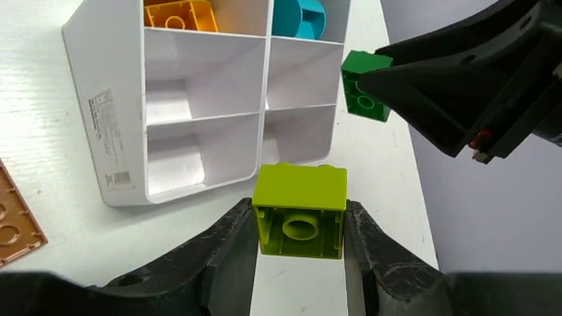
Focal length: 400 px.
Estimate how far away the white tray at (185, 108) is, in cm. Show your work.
Physical size ≈ 22.6 cm
Opposite edges: (74, 83), (347, 18)
Size in pixels = √((347 − 74)² + (83 − 18)²) = 281 px
Distance from the camera = focal length × physical size ÷ size in pixels = 400 × 22.6 ÷ 281 = 32.2 cm
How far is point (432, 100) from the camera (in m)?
0.241
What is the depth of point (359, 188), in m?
0.544
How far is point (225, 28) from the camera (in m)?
0.309
